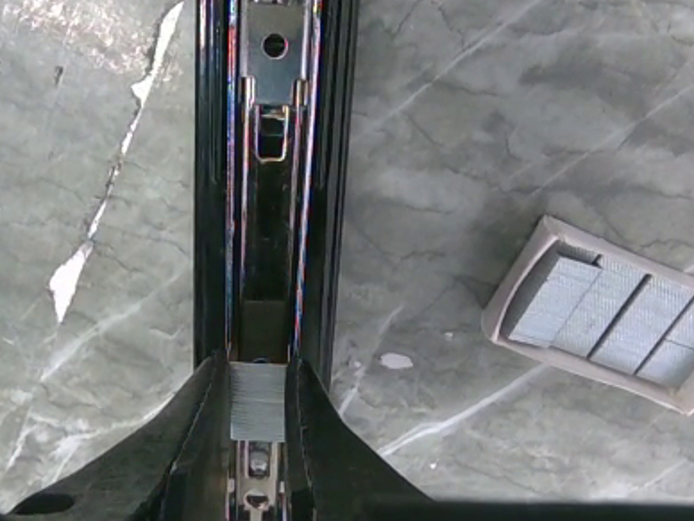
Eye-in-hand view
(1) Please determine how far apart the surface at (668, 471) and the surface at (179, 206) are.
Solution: About 15.4 centimeters, straight-line.
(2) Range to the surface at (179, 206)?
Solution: Around 16.6 centimeters.
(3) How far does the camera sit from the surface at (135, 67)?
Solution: Maybe 15.1 centimeters.
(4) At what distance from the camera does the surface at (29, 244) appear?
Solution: The camera is 16.9 centimeters from the surface at (29, 244).
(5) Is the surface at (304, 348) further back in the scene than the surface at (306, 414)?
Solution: yes
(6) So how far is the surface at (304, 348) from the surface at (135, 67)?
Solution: It's about 7.2 centimeters.
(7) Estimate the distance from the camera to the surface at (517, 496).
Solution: It's about 20.9 centimeters away.
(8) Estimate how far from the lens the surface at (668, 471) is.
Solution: The depth is 20.5 centimeters.
